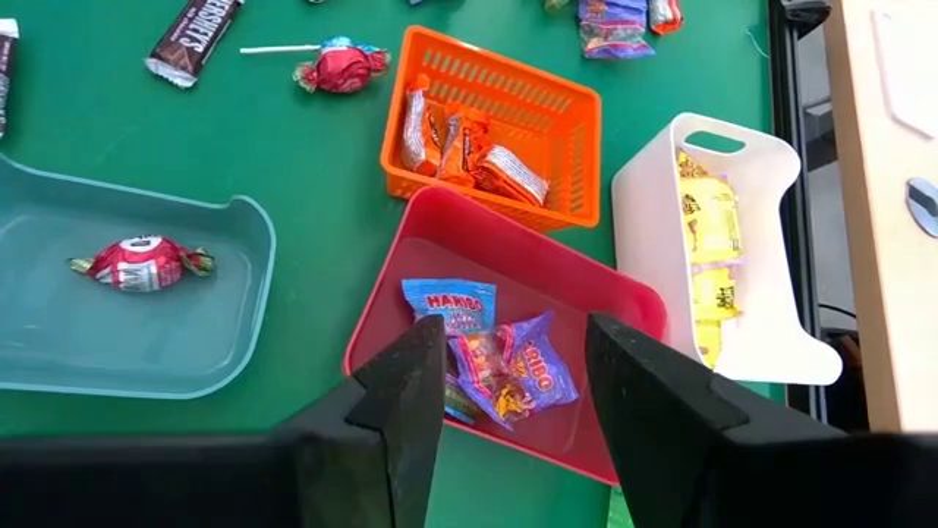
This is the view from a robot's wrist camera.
<question>How far away along the pointing direction is the orange bin at (543,109) from the gripper fingertips? No need to be exact.</question>
<answer>29 cm</answer>
<question>Is the white bin at (770,352) higher or lower than the gripper's aim point in the wrist camera, and by what distance? No need to be exact.</question>
<answer>14 cm down</answer>
<question>Relative to the claw's center line in the wrist camera, how far up or down is the orange bin at (543,109)? No need to be exact.</question>
<answer>4 cm up</answer>
<question>Does the white bin at (770,352) appear on the right-hand side relative to the gripper?</question>
<answer>yep</answer>
